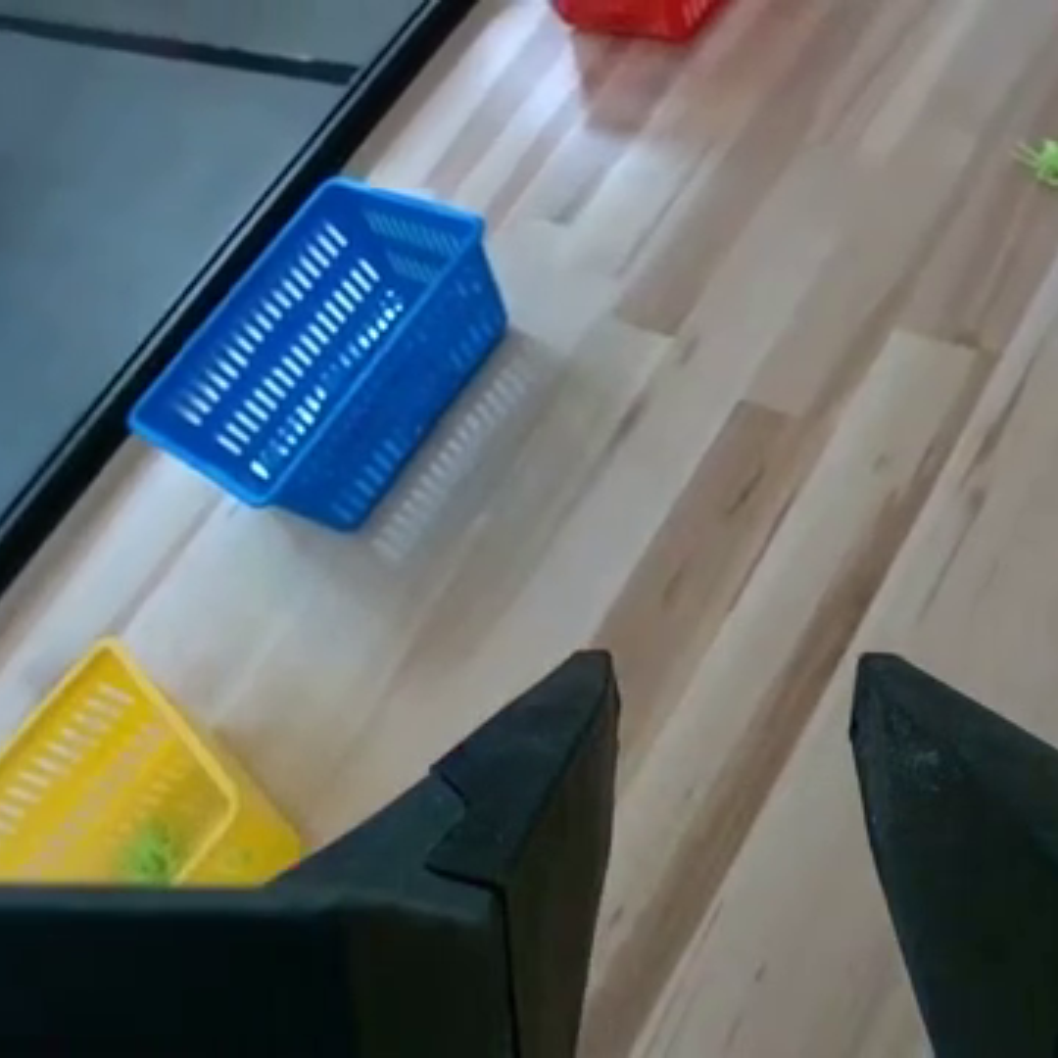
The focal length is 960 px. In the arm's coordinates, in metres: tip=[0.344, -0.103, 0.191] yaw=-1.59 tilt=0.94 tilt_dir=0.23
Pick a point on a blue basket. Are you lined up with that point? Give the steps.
Blue basket: at (324, 351)
Where the gripper would land, going straight down: (921, 951)
Error right in the image ≈ -0.250 m
Error up in the image ≈ 0.288 m
Image right, in the arm's axes = (cos(yaw), sin(yaw)) = (cos(-1.59), sin(-1.59)) = (-0.019, -1.000)
Image up, in the arm's axes = (-sin(yaw), cos(yaw)) = (1.000, -0.019)
Move = error right × image right + error up × image up = -0.250 × (-0.019, -1.000) + 0.288 × (1.000, -0.019) = (0.293, 0.245) m
New position = tip + move = (0.344, -0.103) + (0.293, 0.245) = (0.637, 0.142) m
Length of the move = √(0.293² + 0.245²) = 0.382 m
Lined up (within 0.02 m)? 0.382 ≥ 0.02, so no
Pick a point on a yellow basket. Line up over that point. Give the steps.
Yellow basket: at (110, 794)
Where the gripper would land, going straight down: (921, 951)
Error right in the image ≈ -0.307 m
Error up in the image ≈ 0.070 m
Image right, in the arm's axes = (cos(yaw), sin(yaw)) = (cos(-1.59), sin(-1.59)) = (-0.019, -1.000)
Image up, in the arm's axes = (-sin(yaw), cos(yaw)) = (1.000, -0.019)
Move = error right × image right + error up × image up = -0.307 × (-0.019, -1.000) + 0.070 × (1.000, -0.019) = (0.076, 0.306) m
New position = tip + move = (0.344, -0.103) + (0.076, 0.306) = (0.420, 0.203) m
Length of the move = √(0.076² + 0.306²) = 0.315 m
Lined up before moving (within 0.02 m)? 0.315 ≥ 0.02, so no
